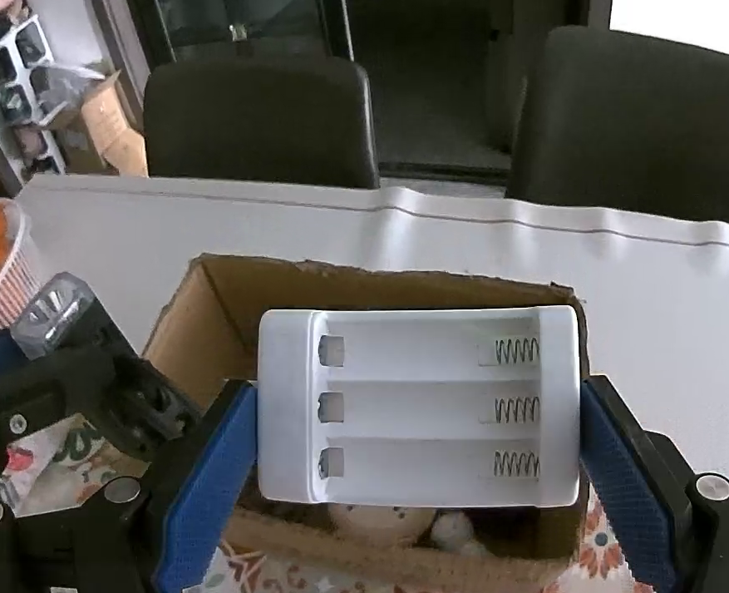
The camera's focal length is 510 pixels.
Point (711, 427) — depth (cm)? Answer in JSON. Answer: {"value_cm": 33.4}
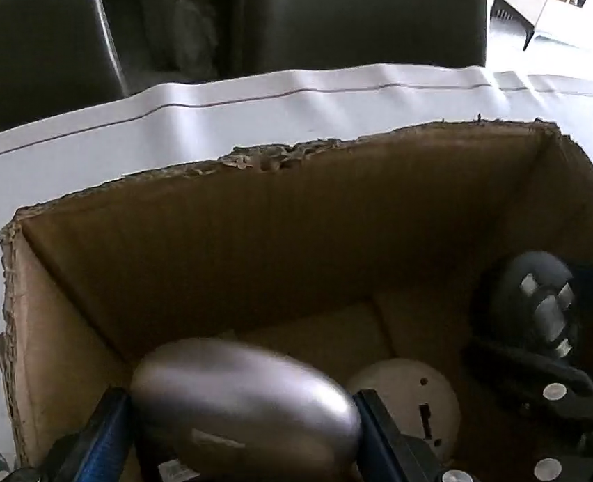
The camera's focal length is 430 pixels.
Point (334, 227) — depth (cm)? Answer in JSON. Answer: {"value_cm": 18.3}
